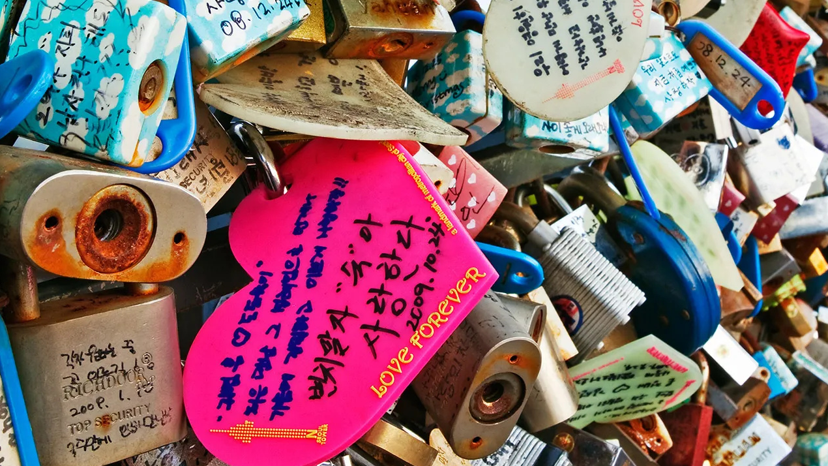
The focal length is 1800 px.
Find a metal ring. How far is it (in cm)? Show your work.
Location: (258, 155)
Endpoints: (236, 119), (283, 194)
Size in pixels = sqrt((283 - 236)^2 + (194 - 119)^2) = 89 px
Real size ≈ 2.2 cm
Distance from the camera = focal length * real size / size in pixels = 1800 * 2.2 / 89 = 44.5 cm
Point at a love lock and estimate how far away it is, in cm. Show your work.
Location: (654, 258)
Endpoints: (611, 108), (704, 341)
Size in pixels = sqrt((704 - 611)^2 + (341 - 108)^2) = 251 px
Real size ≈ 8.3 cm
Distance from the camera = focal length * real size / size in pixels = 1800 * 8.3 / 251 = 59.5 cm
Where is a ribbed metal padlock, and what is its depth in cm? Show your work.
Location: (576, 279)
Endpoints: (509, 202), (615, 326)
Size in pixels = sqrt((615 - 509)^2 + (326 - 202)^2) = 163 px
Real size ≈ 5.0 cm
Distance from the camera = focal length * real size / size in pixels = 1800 * 5.0 / 163 = 55.2 cm
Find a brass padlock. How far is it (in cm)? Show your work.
Location: (484, 374)
Endpoints: (452, 447), (516, 298)
Size in pixels = sqrt((516 - 452)^2 + (447 - 298)^2) = 162 px
Real size ≈ 4.2 cm
Distance from the camera = focal length * real size / size in pixels = 1800 * 4.2 / 162 = 46.7 cm
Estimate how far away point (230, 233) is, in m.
0.45
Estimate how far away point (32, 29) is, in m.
0.39
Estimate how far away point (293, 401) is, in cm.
42.6
